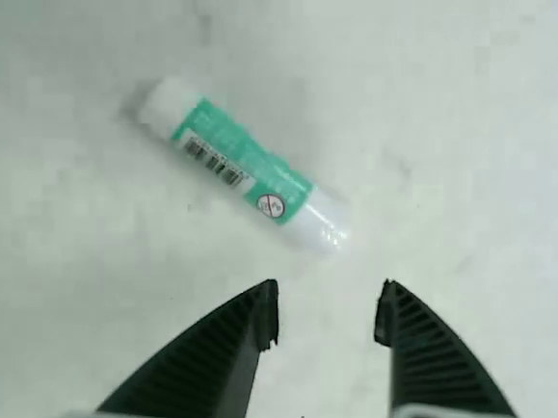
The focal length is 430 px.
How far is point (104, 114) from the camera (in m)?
0.151
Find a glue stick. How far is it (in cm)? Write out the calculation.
Position in the image: (180, 116)
Opposite edges: (149, 91), (344, 241)
Size in pixels = sqrt((344 - 149)**2 + (241 - 91)**2) = 246 px
Real size ~ 8.9 cm
Distance from the camera = focal length * real size / size in pixels = 430 * 8.9 / 246 = 15.6 cm
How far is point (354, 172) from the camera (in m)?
0.168
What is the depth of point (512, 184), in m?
0.178
